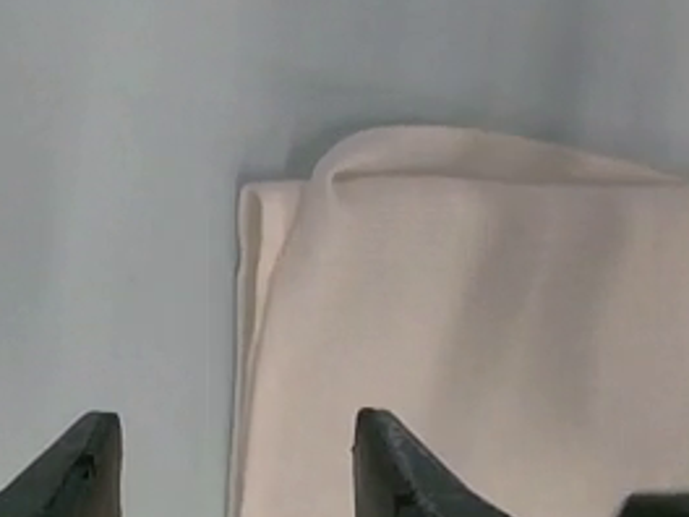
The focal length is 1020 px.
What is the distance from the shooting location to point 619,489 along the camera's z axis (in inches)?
16.69

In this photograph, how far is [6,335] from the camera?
0.959 ft

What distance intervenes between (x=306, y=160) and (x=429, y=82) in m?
0.057

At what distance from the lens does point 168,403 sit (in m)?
0.320

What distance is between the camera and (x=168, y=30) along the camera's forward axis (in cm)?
31.4

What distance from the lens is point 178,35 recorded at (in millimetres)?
316

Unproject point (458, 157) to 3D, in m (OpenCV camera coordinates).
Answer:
(0.040, -0.036, 0.374)

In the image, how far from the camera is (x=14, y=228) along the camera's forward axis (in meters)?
0.292

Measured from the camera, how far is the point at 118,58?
30.6cm

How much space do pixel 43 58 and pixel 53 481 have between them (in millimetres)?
209

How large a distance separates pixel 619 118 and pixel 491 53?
0.068 meters

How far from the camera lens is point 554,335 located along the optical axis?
40.0 centimetres

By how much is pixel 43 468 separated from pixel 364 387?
24.6cm

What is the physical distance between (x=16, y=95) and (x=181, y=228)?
0.065m

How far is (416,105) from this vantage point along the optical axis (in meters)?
0.364

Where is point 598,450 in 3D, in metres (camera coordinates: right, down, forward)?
(0.101, 0.077, 0.416)

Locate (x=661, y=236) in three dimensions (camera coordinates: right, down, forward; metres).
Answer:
(0.127, -0.008, 0.426)

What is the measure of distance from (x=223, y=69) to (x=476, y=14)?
0.103 metres
